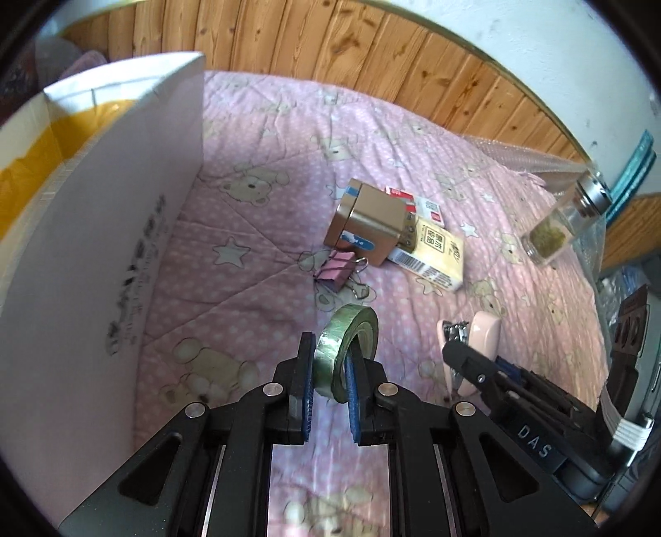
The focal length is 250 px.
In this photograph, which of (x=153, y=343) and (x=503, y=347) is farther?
(x=503, y=347)

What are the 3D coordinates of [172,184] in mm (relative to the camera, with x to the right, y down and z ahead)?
(-114, -66, 155)

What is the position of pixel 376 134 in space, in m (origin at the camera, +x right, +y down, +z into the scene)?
(0.077, -0.219, 0.351)

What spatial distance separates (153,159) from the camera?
11.3 cm

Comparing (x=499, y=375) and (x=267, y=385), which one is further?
(x=499, y=375)

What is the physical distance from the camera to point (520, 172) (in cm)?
52.1

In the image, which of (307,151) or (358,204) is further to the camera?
(307,151)

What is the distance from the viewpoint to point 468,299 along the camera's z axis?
23.1 cm

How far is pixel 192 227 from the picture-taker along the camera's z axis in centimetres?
18.8

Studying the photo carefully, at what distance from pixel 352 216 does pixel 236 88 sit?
1.221 feet

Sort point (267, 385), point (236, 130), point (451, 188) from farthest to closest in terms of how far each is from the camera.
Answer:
point (451, 188)
point (236, 130)
point (267, 385)

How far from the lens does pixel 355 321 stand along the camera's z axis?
0.110 metres

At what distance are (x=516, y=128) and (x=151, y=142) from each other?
2.376 feet

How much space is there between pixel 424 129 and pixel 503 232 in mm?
268

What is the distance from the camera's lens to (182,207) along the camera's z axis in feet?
0.637

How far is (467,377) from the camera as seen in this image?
136 mm

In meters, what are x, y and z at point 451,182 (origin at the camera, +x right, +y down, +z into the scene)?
(0.193, -0.142, 0.346)

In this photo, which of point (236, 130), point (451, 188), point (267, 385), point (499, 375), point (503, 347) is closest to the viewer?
point (267, 385)

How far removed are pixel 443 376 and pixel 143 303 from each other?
22.9cm

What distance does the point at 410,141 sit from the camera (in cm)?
37.9

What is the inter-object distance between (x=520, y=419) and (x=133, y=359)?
0.681ft

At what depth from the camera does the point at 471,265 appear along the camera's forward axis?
0.259 meters

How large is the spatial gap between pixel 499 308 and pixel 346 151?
268 millimetres
